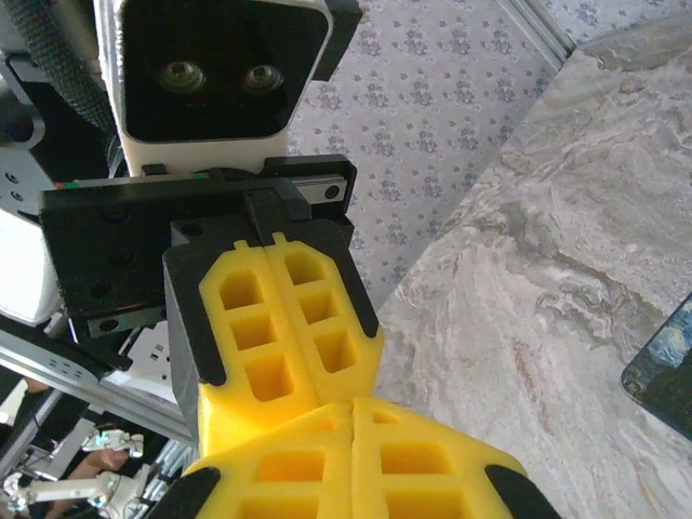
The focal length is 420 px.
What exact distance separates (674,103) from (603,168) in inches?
3.92

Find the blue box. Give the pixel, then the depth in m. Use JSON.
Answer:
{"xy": [665, 369], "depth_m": 0.271}

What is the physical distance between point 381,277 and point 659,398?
60.4 centimetres

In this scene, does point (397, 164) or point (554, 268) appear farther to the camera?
point (397, 164)

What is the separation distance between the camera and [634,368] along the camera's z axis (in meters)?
0.29

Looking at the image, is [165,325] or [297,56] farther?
[165,325]

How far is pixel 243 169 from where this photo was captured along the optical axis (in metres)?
0.14

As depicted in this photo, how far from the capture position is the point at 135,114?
10.1cm

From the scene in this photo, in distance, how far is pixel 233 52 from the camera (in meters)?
0.09

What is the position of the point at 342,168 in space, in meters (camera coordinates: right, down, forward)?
(-0.002, -0.035, 0.160)

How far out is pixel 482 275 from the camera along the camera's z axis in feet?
1.96

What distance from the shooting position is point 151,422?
793mm

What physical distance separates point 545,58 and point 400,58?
0.30 metres

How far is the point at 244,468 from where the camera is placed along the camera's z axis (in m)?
0.06

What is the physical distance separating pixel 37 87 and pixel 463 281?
552 millimetres

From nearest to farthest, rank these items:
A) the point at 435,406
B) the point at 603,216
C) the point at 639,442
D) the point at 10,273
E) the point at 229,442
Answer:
the point at 229,442, the point at 10,273, the point at 639,442, the point at 603,216, the point at 435,406

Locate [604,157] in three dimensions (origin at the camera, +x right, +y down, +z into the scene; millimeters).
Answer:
(329, -131, 534)

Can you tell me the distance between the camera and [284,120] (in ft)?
0.40
